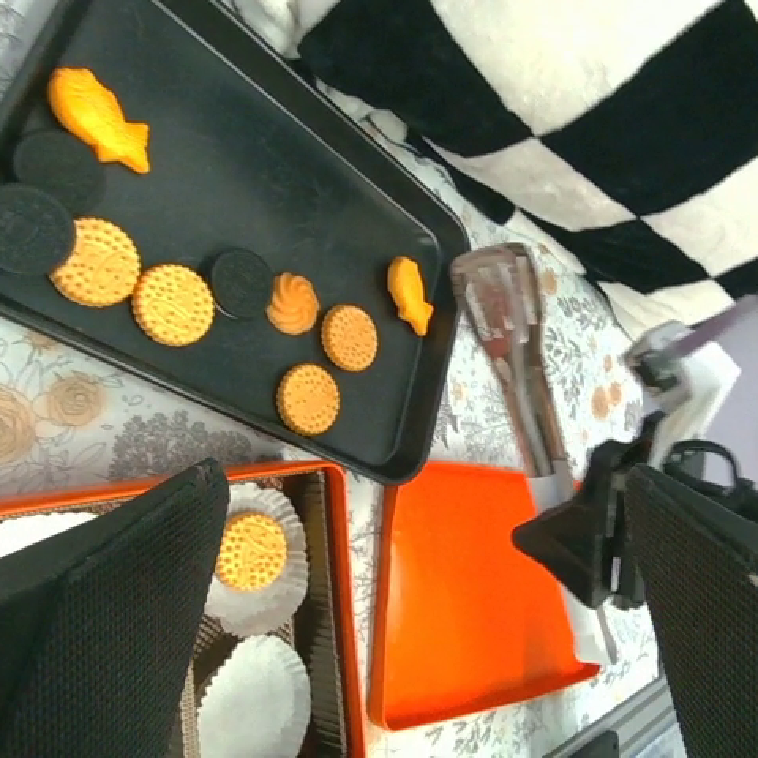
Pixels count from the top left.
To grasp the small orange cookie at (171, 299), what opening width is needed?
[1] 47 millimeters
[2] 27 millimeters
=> [1]
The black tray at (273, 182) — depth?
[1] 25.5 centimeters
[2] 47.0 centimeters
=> [2]
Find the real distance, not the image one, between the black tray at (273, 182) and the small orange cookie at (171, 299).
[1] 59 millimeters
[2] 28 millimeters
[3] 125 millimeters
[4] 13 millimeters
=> [3]
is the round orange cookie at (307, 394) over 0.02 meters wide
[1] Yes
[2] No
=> [1]
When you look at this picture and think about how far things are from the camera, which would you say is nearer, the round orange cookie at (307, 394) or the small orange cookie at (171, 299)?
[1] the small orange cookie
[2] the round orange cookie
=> [1]
